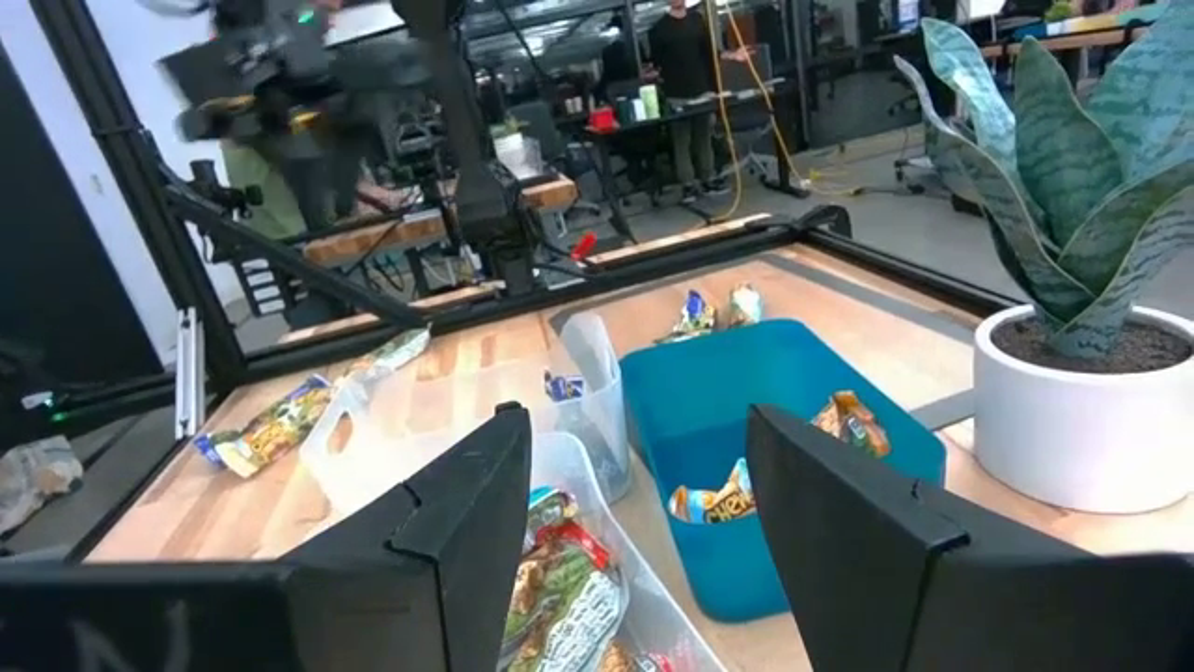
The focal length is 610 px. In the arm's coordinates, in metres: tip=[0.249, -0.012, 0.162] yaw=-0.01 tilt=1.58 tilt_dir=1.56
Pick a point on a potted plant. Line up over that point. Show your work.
Potted plant: pixel (1082, 374)
Spot straight below the gripper: below the picture
Gap right in the picture ≈ 0.191 m
Gap up in the picture ≈ 0.155 m
Picture right, in the arm's axes = (cos(yaw), sin(yaw)) = (cos(-0.01), sin(-0.01)) = (1.000, -0.010)
Picture up, in the arm's axes = (-sin(yaw), cos(yaw)) = (0.010, 1.000)
Move = gap right × picture right + gap up × picture up = 0.191 × (1.000, -0.010) + 0.155 × (0.010, 1.000) = (0.193, 0.153) m
New position = tip + move = (0.249, -0.012) + (0.193, 0.153) = (0.442, 0.141) m
Distance to move = √(0.193² + 0.153²) = 0.246 m
Lined up to begin with (within 0.02 m)? 0.246 ≥ 0.02, so no
